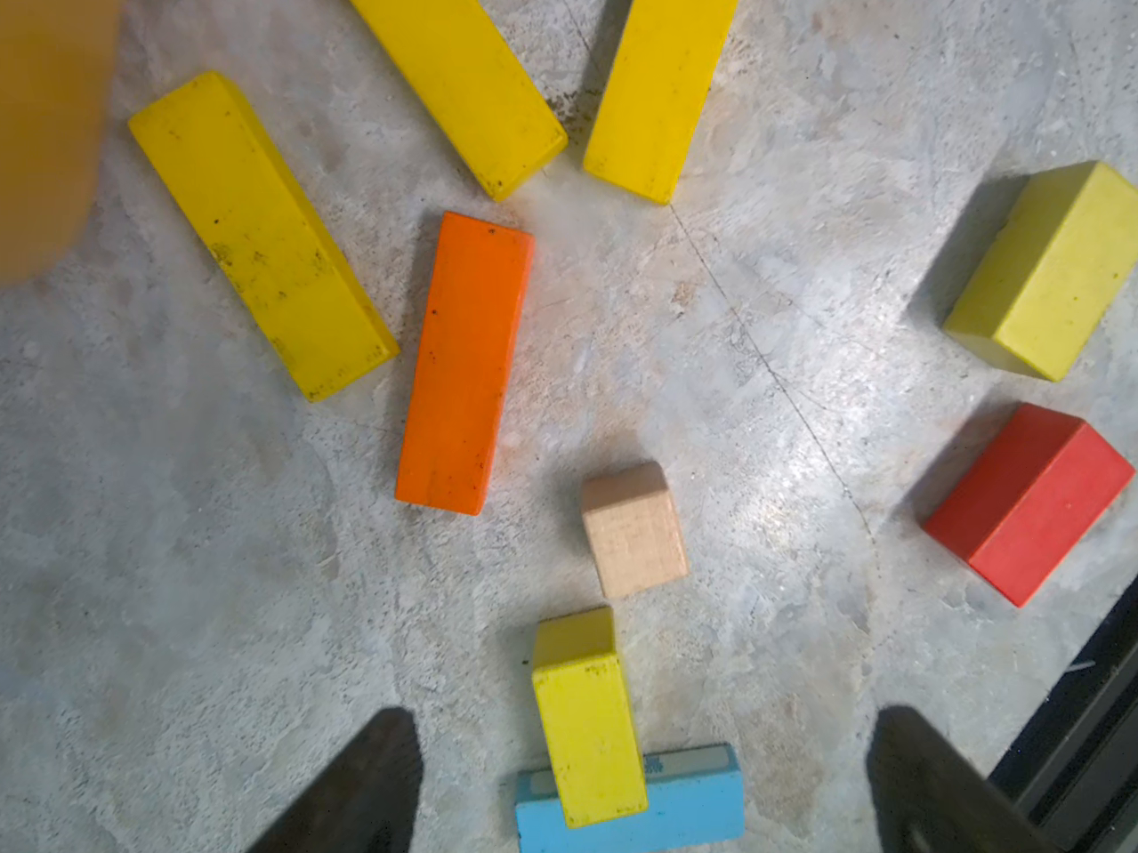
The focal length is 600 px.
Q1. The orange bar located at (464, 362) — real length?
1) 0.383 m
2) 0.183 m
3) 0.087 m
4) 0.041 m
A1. 3

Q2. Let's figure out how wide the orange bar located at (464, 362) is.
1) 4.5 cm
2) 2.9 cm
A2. 2

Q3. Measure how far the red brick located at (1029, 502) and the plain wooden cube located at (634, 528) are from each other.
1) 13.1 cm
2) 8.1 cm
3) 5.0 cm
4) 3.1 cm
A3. 1

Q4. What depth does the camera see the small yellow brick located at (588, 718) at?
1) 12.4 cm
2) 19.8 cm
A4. 2

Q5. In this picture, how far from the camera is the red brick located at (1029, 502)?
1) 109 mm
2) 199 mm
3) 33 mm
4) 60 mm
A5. 2

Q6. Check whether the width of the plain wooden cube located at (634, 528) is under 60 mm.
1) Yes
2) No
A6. 1

